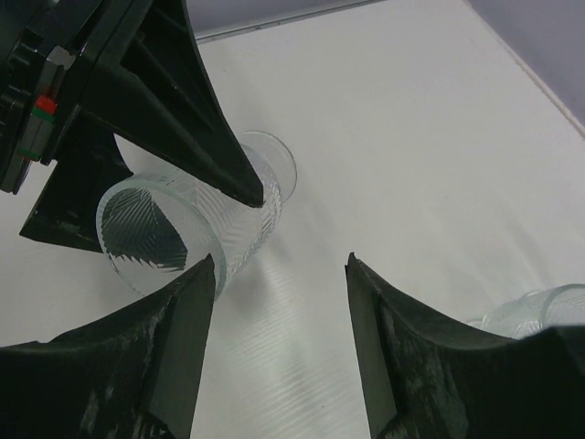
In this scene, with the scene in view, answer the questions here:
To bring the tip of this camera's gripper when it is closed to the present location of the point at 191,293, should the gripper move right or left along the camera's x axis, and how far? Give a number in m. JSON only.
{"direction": "left", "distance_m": 0.027}

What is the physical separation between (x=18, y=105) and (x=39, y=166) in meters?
0.258

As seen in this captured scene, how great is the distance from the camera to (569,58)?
0.427 m

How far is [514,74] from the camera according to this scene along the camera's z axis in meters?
0.453

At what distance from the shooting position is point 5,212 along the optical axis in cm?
31.5

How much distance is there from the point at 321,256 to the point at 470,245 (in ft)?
0.489

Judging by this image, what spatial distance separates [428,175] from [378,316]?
31.7cm

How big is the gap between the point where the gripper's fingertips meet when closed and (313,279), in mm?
175

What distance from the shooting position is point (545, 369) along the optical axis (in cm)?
3.6

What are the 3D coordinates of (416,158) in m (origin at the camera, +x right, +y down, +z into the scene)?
(0.130, -0.067, 0.384)

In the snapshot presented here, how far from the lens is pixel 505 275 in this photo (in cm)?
34.0

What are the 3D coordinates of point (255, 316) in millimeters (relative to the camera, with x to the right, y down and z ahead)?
(-33, 80, 302)

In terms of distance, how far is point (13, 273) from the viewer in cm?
29.6

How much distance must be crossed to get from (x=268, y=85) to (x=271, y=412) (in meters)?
0.327

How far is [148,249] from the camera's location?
18.8 cm

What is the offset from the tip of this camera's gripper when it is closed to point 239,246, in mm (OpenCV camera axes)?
(-20, -8, 16)

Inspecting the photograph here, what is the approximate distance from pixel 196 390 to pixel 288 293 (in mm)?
194

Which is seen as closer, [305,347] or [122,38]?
[122,38]

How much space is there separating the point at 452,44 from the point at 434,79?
0.241ft

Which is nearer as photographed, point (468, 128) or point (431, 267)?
point (431, 267)

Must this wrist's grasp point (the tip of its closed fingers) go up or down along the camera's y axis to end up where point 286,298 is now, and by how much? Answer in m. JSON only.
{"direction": "down", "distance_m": 0.047}

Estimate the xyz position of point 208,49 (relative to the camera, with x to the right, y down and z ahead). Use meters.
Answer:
(-0.101, -0.200, 0.416)

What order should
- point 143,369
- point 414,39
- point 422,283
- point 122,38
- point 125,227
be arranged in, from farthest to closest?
point 414,39
point 422,283
point 125,227
point 122,38
point 143,369

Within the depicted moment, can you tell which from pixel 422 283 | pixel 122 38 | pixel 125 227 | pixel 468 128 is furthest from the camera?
pixel 468 128

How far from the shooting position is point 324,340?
0.300 meters

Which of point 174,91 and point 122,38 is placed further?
point 174,91

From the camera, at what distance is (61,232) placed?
176 millimetres
